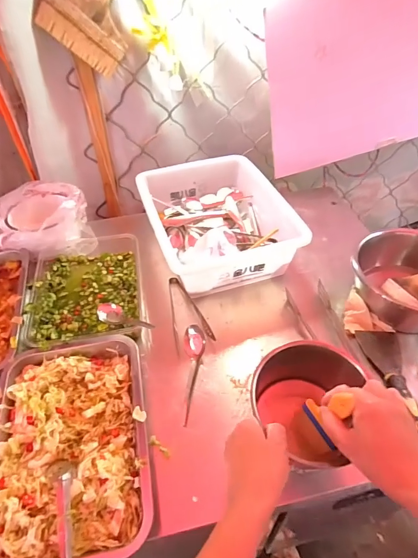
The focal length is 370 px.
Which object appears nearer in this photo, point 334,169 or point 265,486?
point 265,486

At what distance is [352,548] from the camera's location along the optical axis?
1.078m

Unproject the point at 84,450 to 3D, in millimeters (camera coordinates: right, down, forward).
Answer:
(-176, 242, 509)

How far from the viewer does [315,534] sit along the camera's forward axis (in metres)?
1.114

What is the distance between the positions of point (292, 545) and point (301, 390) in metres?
0.836

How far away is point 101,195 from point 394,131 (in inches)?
31.46

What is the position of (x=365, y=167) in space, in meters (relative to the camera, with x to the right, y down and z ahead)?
(0.450, -0.319, 1.069)

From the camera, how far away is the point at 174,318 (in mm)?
717

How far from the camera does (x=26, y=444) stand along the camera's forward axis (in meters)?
0.513

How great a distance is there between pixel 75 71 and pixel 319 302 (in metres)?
0.728

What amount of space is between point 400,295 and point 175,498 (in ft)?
1.688

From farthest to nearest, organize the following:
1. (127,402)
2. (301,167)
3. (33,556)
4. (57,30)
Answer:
(301,167) → (57,30) → (127,402) → (33,556)

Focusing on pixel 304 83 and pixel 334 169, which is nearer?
pixel 304 83

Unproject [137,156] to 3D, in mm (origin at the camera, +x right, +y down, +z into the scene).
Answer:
(-188, -319, 964)

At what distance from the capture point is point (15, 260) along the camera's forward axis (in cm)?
77.5

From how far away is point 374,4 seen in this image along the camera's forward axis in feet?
2.550

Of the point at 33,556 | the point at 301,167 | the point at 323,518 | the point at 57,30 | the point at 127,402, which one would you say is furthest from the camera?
the point at 323,518

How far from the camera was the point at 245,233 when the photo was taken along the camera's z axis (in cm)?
81.8

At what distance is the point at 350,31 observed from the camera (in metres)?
0.799

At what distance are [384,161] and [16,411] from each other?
109.2cm

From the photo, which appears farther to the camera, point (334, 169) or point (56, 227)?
point (334, 169)

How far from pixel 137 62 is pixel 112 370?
26.97 inches

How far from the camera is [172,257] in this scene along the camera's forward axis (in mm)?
684
